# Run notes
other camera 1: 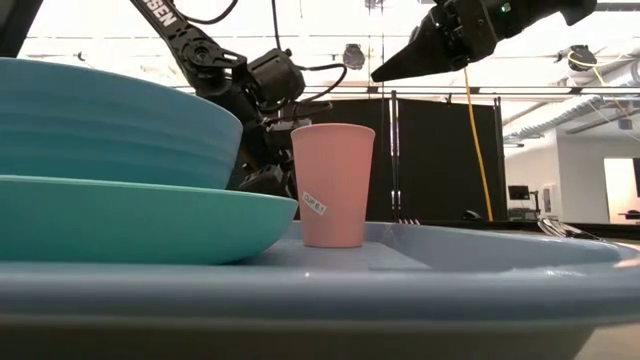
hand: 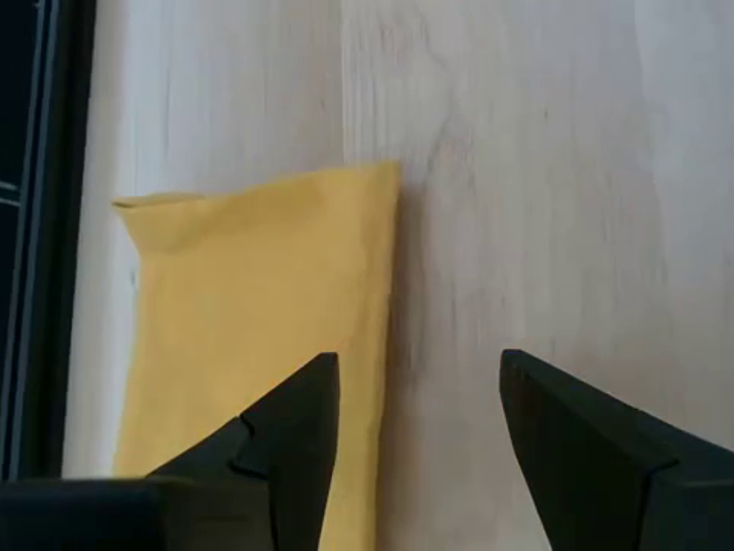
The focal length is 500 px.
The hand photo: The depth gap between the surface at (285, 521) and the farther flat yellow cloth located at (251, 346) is 9 cm.
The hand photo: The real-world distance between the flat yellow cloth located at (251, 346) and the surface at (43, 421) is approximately 13 cm.
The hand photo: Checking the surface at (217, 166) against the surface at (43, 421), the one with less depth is the surface at (217, 166).
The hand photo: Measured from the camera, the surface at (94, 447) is 21 cm away.
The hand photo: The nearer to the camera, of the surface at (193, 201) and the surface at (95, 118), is the surface at (193, 201).
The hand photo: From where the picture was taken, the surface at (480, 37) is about 14 cm away.
